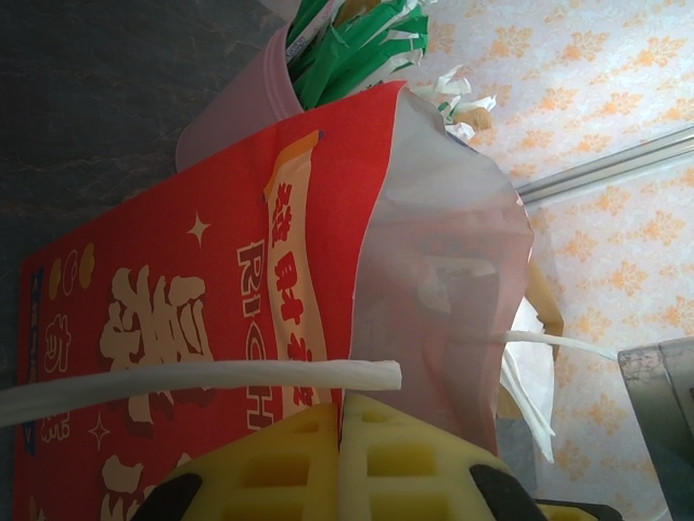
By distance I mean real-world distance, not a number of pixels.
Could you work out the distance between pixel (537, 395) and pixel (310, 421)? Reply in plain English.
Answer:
The distance separating pixel (537, 395) and pixel (310, 421) is roughly 24.1 in.
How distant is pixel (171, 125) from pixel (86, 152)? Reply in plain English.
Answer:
The vector from pixel (86, 152) to pixel (171, 125) has a length of 3.0 in.
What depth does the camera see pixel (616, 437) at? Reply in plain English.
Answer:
Pixel (616, 437) appears at a camera distance of 25.5 in.
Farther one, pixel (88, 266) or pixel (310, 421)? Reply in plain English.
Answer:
In terms of distance to the camera, between pixel (88, 266) and pixel (310, 421) the larger belongs to pixel (88, 266).
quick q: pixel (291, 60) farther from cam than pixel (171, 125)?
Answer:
no
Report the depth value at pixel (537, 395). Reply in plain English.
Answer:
Measured from the camera, pixel (537, 395) is 23.6 in away.
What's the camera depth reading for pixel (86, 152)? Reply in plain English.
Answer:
The z-distance from the camera to pixel (86, 152) is 12.4 in.
